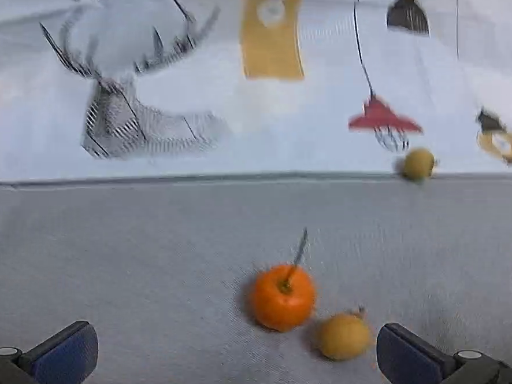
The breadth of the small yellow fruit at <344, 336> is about 1.4 in.
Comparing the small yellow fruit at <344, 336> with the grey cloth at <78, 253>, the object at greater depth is the grey cloth.
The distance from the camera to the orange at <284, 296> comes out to 9.7 in.
